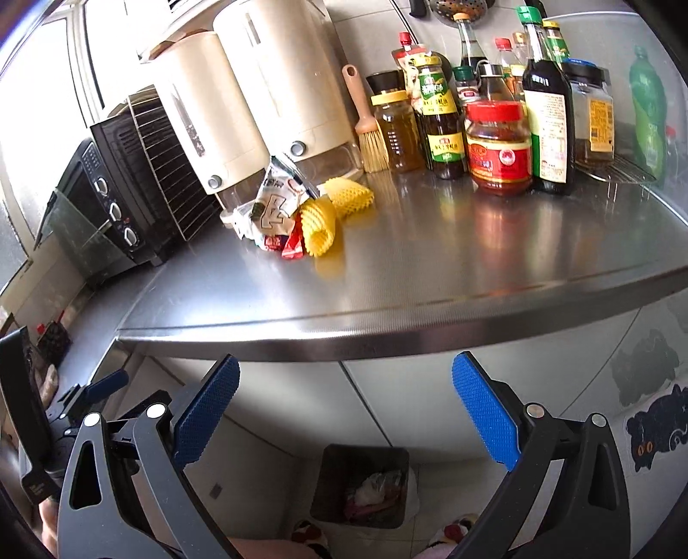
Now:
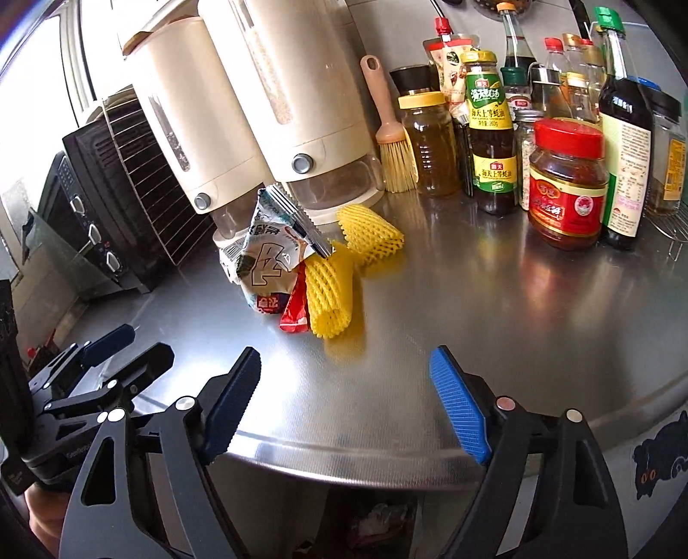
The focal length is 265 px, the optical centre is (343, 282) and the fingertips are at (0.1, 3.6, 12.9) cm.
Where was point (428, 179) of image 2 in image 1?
[397, 159]
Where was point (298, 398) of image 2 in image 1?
[296, 298]
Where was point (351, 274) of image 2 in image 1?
[334, 217]
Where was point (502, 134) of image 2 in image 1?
[447, 117]
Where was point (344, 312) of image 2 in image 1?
[328, 234]
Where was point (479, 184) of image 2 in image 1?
[434, 157]
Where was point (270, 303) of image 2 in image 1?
[274, 242]
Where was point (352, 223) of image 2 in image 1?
[335, 187]
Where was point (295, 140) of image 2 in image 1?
[292, 131]
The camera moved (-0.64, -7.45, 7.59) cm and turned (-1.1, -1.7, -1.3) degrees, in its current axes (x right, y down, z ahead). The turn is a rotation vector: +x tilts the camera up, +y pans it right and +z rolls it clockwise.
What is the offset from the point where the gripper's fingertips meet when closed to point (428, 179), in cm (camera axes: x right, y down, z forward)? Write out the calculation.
Same point in image 1: (397, 159)
Lens distortion: too large to triangulate
Estimated depth ~ 31.0 cm
Right of the camera ~ 11.0 cm
Down from the camera ~ -13.2 cm
From the fingertips = (right, down, depth) - fingertips = (11.0, -13.2, 31.0) - (0.1, 3.6, 12.9) = (10.9, -16.8, 18.1) cm
Would the fingertips close on that exact spot? no
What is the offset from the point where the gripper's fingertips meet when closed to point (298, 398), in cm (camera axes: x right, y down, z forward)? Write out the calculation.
Same point in image 1: (296, 298)
Lens distortion: too large to triangulate
Estimated depth ~ 16.8 cm
Right of the camera ~ -3.1 cm
Down from the camera ~ 8.0 cm
From the fingertips = (right, down, depth) - fingertips = (-3.1, 8.0, 16.8) - (0.1, 3.6, 12.9) = (-3.2, 4.4, 3.9) cm
Would the fingertips close on that exact spot? no
